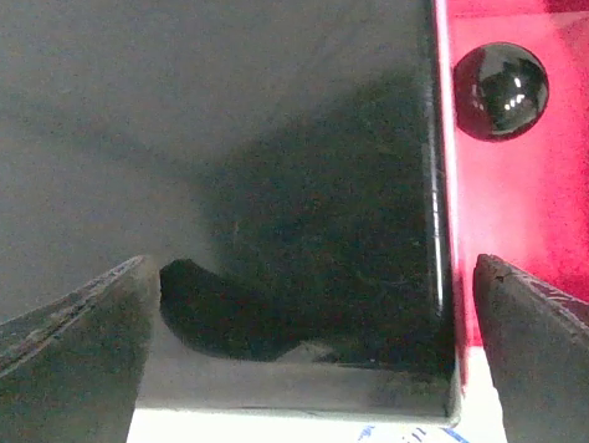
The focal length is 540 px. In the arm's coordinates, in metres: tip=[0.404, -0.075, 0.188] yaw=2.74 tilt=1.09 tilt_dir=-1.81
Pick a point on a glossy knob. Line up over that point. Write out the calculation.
Glossy knob: pixel (500, 74)
Spot straight below the gripper: (316, 267)
Error right in the picture ≈ 0.053 m
Error up in the picture ≈ 0.057 m
Picture right, in the arm's axes = (cos(yaw), sin(yaw)) = (cos(2.74), sin(2.74)) = (-0.920, 0.391)
Picture up, in the arm's axes = (-sin(yaw), cos(yaw)) = (-0.391, -0.920)
Move = error right · picture right + error up · picture up = 0.053 · (-0.920, 0.391) + 0.057 · (-0.391, -0.920) = (-0.071, -0.032) m
Goal = tip + move = (0.404, -0.075) + (-0.071, -0.032) = (0.333, -0.107) m
Length of the move = √((-0.071)² + (-0.032)²) = 0.078 m
Lined up to begin with (within 0.02 m)? 0.078 ≥ 0.02, so no
